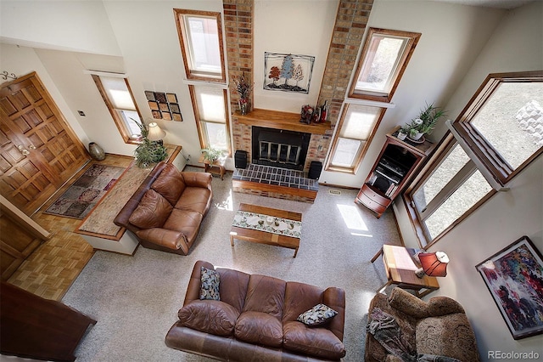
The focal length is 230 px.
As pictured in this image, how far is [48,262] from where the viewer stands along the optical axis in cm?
357

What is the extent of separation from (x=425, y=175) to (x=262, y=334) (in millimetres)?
3611

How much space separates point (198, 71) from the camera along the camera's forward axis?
3920mm

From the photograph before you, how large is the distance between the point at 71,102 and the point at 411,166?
662 cm

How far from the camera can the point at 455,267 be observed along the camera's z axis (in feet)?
9.64

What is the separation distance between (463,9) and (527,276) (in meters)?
3.15

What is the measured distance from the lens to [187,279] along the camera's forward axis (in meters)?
3.50

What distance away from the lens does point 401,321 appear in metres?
2.86

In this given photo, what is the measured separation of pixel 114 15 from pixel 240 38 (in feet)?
6.20

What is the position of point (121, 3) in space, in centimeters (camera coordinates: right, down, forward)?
(-215, -254, 323)

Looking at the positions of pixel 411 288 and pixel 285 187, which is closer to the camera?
pixel 411 288

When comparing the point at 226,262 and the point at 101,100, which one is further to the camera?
the point at 101,100

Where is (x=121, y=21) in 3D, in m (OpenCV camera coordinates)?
(-2.26, -2.40, 3.40)

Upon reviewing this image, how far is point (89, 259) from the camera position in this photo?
3633 millimetres

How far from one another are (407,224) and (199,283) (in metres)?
3.66

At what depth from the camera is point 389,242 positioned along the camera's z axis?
4.21 meters

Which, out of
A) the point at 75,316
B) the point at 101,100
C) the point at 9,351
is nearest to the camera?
the point at 9,351

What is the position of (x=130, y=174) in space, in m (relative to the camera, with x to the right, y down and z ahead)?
(-2.74, -0.12, 4.36)

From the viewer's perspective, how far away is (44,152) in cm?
437

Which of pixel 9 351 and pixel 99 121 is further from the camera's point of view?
pixel 99 121

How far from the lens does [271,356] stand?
2.18m

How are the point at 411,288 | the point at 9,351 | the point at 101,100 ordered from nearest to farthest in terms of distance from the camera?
the point at 9,351 → the point at 411,288 → the point at 101,100

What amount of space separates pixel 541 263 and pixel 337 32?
10.9 feet
